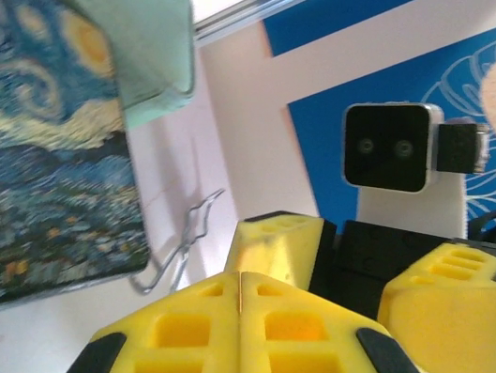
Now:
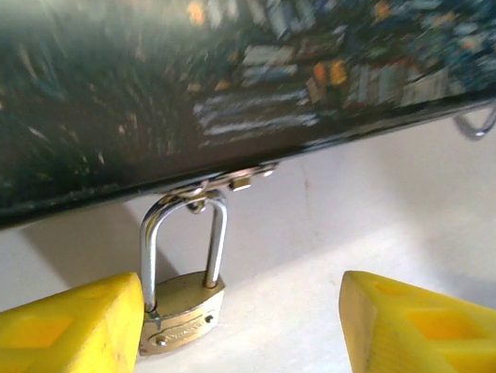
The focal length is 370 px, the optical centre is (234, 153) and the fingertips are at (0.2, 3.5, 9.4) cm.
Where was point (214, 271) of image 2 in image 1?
out of view
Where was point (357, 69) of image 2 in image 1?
[34, 264]
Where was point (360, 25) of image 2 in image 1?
[39, 241]
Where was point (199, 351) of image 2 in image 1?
out of view
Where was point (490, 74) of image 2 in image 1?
[114, 263]
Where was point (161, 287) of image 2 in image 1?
out of view
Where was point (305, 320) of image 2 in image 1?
out of view
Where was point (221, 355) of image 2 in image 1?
out of view
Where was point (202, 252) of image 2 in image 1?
out of view
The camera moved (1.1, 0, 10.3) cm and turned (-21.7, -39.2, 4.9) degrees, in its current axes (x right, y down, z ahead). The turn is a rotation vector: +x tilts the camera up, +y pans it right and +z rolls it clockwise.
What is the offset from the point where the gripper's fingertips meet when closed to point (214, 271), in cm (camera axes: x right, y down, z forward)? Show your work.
Match in image 1: out of view, so can't triangulate
Estimated depth ≈ 11.7 cm
Right of the camera = (x - centre x) × depth / focal length = (214 - 234) × 11.7 / 370 = -0.6 cm
Down from the camera = (y - centre y) × depth / focal length = (271 - 153) × 11.7 / 370 = 3.7 cm
From the fingertips = (right, down, depth) - fingertips = (-0.6, 3.7, 11.7) - (0.2, 3.5, 9.4) = (-0.8, 0.2, 2.3) cm
If I closed now, would that point be between the fingertips? no
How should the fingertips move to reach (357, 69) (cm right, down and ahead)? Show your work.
Match in image 1: (34, 264)
Lens distortion: small
With the camera's turn undone = (34, 264) rotated by (21.7, 39.2, -4.9) degrees = (312, 116)
Disparity in y = 116 - 69 = 47 px
Pixels from centre = 116 - 153 = -37 px
Depth = (focal length × move down - pixels from centre × move ahead) / disparity = (370 × 0 - (-37) × 10.3) / 47 = (0 - (-381.1)) / 47 = 381.1 / 47 = 8.1 cm
Right of the camera = (x - centre x) × depth / focal length = (357 - 234) × 8.1 / 370 = 2.7 cm
Down from the camera = (y - centre y) × depth / focal length = (69 - 153) × 8.1 / 370 = -1.8 cm
From the fingertips = (right, down, depth) - fingertips = (2.7, -1.8, 8.1) - (0.2, 3.5, 9.4) = (2.5, -5.3, -1.3) cm
If I closed now, would that point be between the fingertips? no
